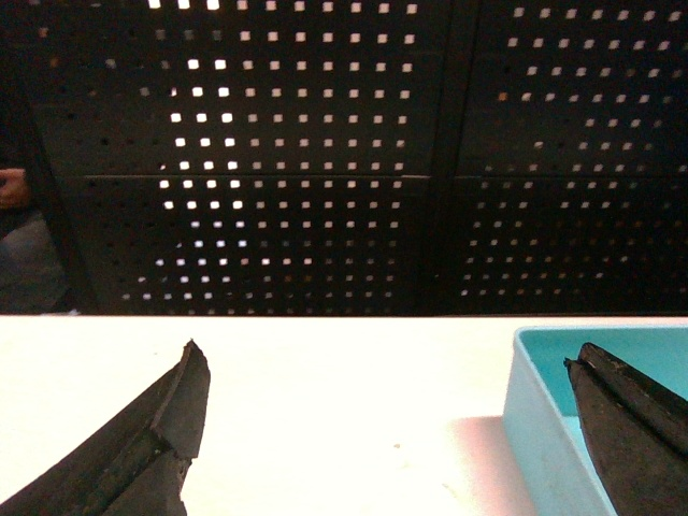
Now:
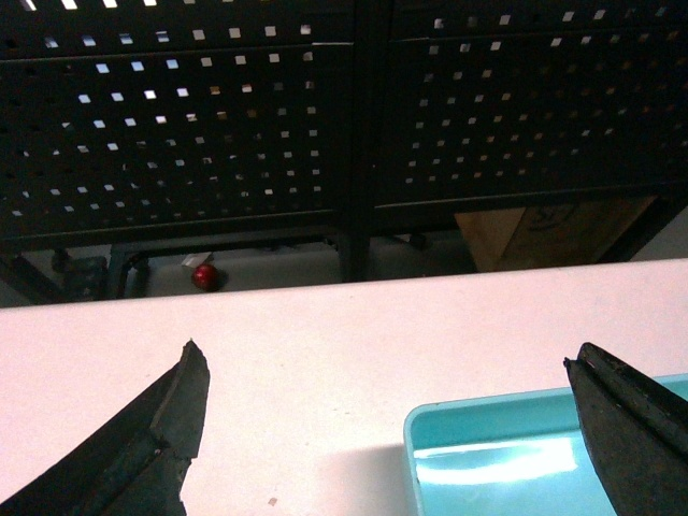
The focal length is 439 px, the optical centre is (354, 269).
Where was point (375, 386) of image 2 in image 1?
[474, 374]
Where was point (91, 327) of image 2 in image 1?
[243, 330]
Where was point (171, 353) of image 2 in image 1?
[307, 346]
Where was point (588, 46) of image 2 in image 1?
[603, 177]
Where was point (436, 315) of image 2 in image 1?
hidden
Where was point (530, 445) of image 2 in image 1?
hidden
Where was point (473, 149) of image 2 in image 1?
[523, 254]
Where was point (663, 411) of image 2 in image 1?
on the gripper
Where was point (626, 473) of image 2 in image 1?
on the gripper
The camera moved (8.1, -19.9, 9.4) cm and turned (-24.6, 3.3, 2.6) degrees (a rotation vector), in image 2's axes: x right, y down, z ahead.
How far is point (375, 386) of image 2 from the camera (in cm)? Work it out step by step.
Match in image 1: (474, 374)
Lens distortion: small
Corrected for the turn = (474, 374) rotated by (24.6, -3.3, -2.6) degrees = (446, 177)
Parallax in y = 177 − 386 = -209 px
Pixels from centre = 177 − 269 = -92 px
Depth = (focal length × move down − pixels from centre × move ahead) / parallax = (439 × (-19.9) − (-92) × 9.4) / (-209) = (-8736.1 − (-864.8)) / (-209) = -7871.3 / (-209) = 37.7 cm
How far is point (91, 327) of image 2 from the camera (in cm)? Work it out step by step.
Match in image 1: (243, 330)
Lens distortion: small
Corrected for the turn = (243, 330) rotated by (24.6, -3.3, -2.6) degrees = (210, 143)
Parallax in y = 143 − 327 = -184 px
Pixels from centre = 143 − 269 = -126 px
Depth = (focal length × move down − pixels from centre × move ahead) / parallax = (439 × (-19.9) − (-126) × 9.4) / (-184) = (-8736.1 − (-1184.4)) / (-184) = -7551.7 / (-184) = 41.0 cm
